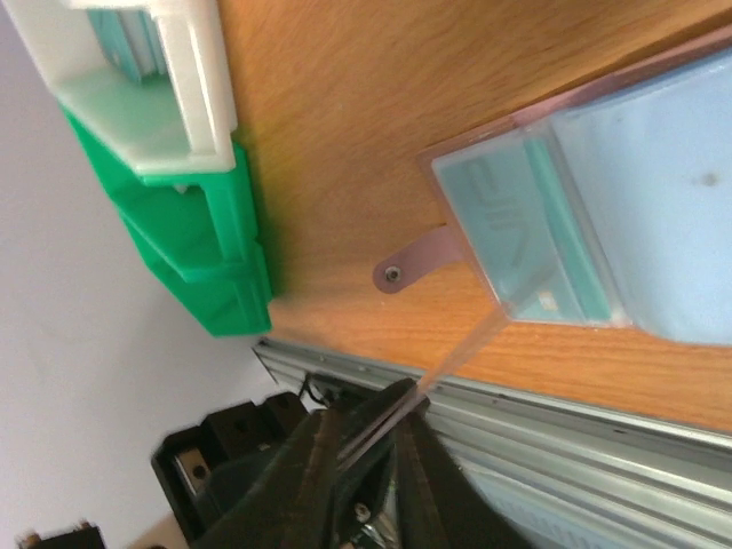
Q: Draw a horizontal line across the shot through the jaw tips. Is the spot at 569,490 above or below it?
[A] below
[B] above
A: A
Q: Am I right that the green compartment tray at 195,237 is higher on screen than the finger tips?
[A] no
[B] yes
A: B
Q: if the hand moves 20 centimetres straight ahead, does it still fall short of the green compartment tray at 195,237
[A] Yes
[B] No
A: A
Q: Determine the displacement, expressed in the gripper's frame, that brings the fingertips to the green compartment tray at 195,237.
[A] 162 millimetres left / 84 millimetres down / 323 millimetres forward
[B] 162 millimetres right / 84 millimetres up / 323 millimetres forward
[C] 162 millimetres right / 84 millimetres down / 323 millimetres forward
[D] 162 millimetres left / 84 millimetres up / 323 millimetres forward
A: A
